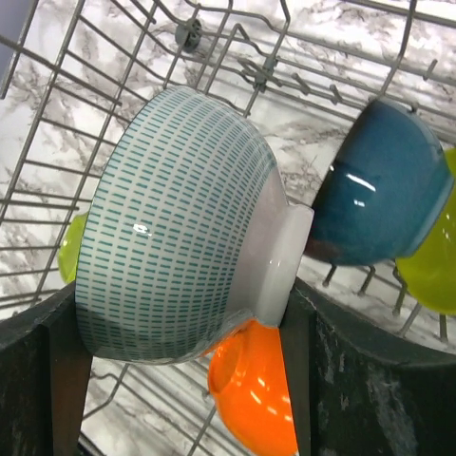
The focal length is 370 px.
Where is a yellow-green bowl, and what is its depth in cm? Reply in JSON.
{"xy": [70, 242], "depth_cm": 36.7}
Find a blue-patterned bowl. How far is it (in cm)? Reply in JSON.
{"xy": [196, 237], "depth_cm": 10.4}
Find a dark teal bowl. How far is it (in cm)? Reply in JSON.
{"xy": [383, 194], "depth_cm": 21.4}
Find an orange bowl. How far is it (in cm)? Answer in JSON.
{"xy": [246, 379], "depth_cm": 26.8}
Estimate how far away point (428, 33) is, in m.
0.346
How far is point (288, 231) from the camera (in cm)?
12.1
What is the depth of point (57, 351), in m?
0.093
